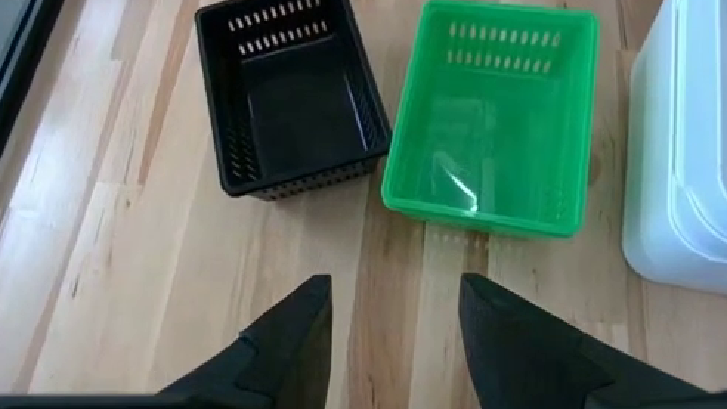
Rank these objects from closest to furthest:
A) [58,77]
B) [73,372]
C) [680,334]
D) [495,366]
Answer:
[495,366], [680,334], [73,372], [58,77]

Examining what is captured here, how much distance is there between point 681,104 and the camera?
0.838ft

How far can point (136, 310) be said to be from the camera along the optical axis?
0.335 m

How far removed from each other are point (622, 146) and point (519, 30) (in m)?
0.110

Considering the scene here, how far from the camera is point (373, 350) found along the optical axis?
12.18 inches

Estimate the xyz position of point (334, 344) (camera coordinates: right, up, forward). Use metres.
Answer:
(-0.019, -0.092, 0.313)

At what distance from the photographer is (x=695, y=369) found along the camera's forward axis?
285 mm

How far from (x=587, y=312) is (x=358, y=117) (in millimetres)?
209

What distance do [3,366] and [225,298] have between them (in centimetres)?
16.6

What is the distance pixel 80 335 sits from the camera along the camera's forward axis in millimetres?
332

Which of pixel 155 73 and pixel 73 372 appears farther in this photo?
pixel 155 73

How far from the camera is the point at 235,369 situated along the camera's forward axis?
0.062 metres

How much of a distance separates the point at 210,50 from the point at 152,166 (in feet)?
0.331

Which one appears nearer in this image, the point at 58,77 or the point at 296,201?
the point at 296,201

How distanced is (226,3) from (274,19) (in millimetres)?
37

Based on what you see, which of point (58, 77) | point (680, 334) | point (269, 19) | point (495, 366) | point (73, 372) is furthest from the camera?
point (58, 77)

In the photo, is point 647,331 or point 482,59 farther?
point 482,59

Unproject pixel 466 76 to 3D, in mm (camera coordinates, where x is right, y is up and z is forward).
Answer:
(78, 98, 367)

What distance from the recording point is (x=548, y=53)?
34.1 cm

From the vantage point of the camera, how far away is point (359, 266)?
1.081 ft

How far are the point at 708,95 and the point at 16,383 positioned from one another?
450 mm

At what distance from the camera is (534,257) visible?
1.048 feet

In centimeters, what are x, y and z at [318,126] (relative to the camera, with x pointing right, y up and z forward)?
(-3.5, 6.0, 36.9)
